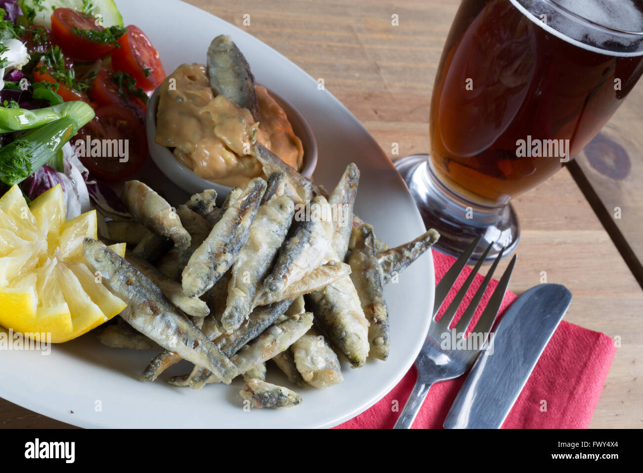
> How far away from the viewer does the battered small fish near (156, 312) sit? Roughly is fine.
0.37 m
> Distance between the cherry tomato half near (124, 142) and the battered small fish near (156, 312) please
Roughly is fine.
0.14 m
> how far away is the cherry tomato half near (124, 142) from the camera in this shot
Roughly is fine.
0.48 m
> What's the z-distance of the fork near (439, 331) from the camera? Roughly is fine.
0.47 m
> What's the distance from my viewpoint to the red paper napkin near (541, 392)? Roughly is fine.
0.47 m
